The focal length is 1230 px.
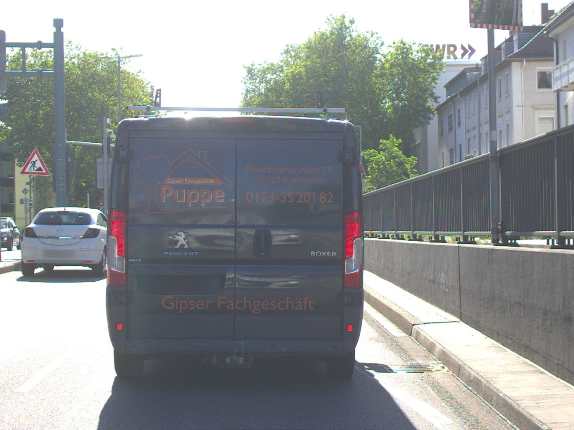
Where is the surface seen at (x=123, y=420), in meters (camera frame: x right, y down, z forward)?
(-1.17, 1.47, 8.85)

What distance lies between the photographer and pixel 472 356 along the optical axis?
11.0m

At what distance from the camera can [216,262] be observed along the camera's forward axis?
932 cm

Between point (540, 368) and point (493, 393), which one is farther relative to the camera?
point (540, 368)

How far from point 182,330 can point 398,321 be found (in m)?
6.69

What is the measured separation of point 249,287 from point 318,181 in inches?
37.9

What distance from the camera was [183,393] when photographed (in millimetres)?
9696

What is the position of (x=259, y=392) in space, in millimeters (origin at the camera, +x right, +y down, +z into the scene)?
(-219, 1414, 9854)

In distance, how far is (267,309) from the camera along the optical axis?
30.7 ft

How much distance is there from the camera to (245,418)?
28.3 ft

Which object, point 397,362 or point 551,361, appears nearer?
point 551,361

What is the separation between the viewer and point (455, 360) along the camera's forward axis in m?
11.1

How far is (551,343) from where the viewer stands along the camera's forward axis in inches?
383

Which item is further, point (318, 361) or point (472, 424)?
point (318, 361)

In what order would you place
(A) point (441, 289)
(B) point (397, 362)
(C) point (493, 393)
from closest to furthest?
(C) point (493, 393) < (B) point (397, 362) < (A) point (441, 289)

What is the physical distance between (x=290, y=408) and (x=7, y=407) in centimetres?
206

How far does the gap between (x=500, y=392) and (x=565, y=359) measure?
678 mm

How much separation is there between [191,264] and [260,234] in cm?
58

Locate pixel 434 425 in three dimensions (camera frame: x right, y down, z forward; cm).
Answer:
(101, 143, 842)

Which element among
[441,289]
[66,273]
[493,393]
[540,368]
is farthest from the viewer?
[66,273]

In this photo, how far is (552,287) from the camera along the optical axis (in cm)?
967

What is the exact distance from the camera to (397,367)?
1139 cm

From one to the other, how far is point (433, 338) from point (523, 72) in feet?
228
